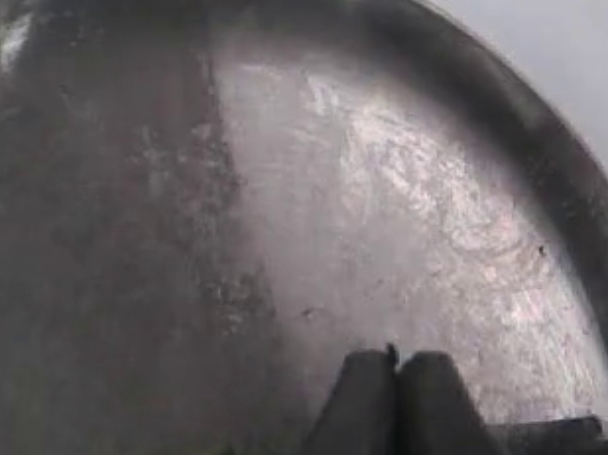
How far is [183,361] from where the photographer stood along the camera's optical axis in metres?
0.200

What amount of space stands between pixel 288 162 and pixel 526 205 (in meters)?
0.081

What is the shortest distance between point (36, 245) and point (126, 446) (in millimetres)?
41

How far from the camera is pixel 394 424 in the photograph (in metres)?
0.098

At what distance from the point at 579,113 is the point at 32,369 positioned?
0.195 metres

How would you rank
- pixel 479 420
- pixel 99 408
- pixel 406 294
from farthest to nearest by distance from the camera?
pixel 406 294 → pixel 99 408 → pixel 479 420

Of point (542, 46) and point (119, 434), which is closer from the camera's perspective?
point (119, 434)

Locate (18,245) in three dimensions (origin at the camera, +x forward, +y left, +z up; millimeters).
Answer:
(188, 53, -3)

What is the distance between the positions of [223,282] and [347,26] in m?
0.079

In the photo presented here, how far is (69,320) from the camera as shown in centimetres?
19.0

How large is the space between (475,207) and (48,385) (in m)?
0.126

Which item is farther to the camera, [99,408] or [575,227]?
[575,227]

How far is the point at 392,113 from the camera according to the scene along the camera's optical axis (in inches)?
9.96

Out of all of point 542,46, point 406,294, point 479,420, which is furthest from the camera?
point 542,46

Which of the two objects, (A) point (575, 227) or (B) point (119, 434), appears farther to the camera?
(A) point (575, 227)

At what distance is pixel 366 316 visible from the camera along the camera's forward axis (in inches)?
9.05

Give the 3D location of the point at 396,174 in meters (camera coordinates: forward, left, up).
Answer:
(0.248, -0.024, 0.014)

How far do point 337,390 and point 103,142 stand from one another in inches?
4.47

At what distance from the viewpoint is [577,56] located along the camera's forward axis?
316 millimetres

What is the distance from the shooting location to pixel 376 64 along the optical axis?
0.253m

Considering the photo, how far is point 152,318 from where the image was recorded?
0.199m

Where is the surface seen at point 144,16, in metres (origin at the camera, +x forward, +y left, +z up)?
(0.214, 0.035, 0.046)

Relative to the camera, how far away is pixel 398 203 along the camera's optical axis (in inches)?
9.69
